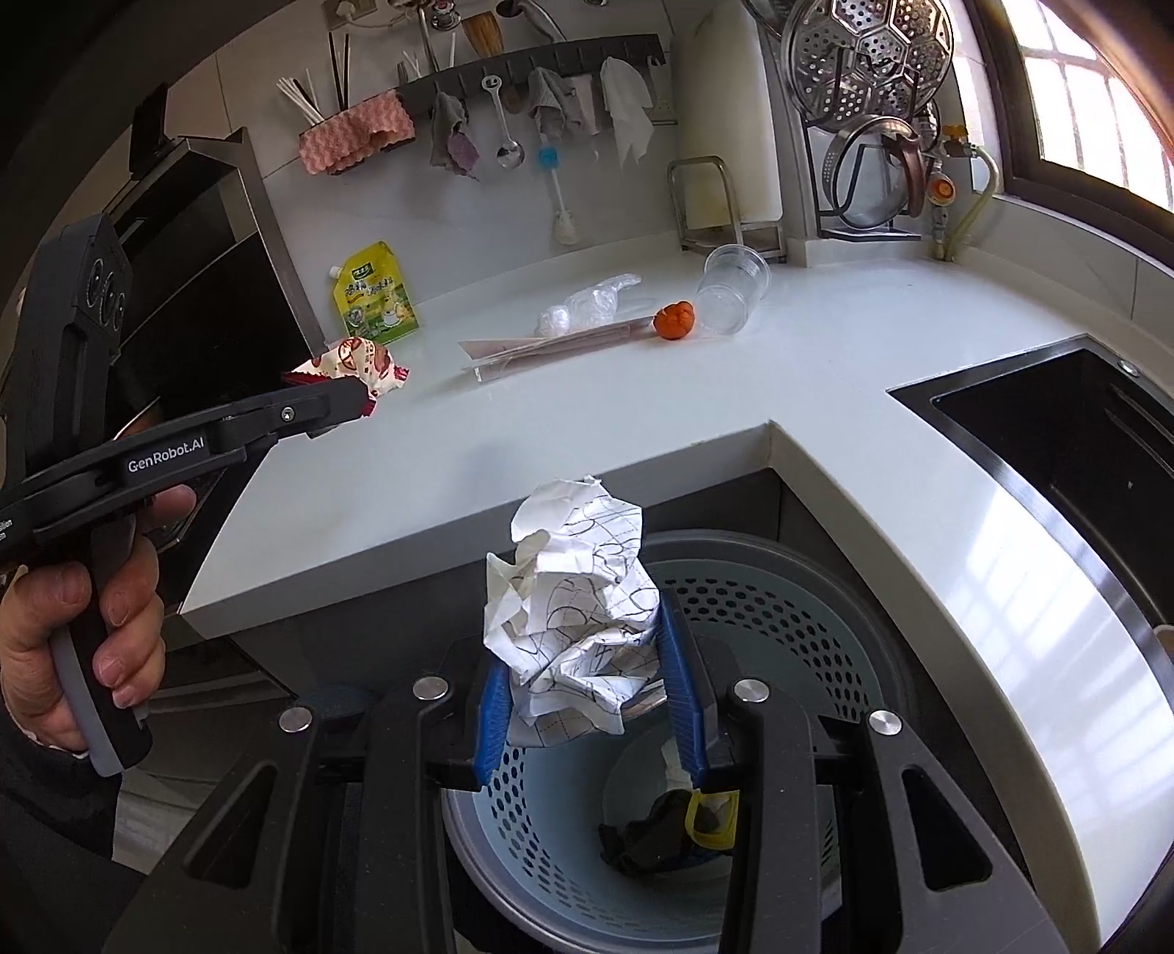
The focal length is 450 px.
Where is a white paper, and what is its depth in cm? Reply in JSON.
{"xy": [572, 610], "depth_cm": 9.7}
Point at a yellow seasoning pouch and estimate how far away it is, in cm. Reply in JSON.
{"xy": [373, 303], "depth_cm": 65.2}
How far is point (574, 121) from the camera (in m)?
0.49
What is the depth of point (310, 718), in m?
0.06
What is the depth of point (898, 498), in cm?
18.8
